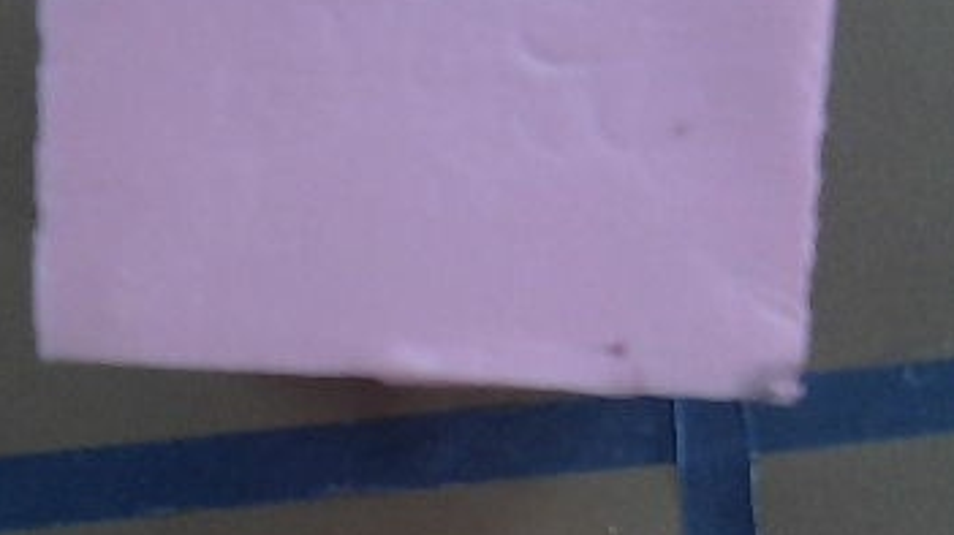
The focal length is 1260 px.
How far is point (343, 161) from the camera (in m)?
0.100
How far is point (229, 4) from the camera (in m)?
0.098
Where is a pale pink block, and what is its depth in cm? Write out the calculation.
Location: (433, 71)
Opposite edges: (45, 58), (828, 72)
Apparent size = sqrt((828 - 45)^2 + (72 - 58)^2) = 783 px
Real size: about 6.2 cm
Distance = focal length * real size / apparent size = 1260 * 6.2 / 783 = 10.0 cm
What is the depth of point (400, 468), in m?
0.162
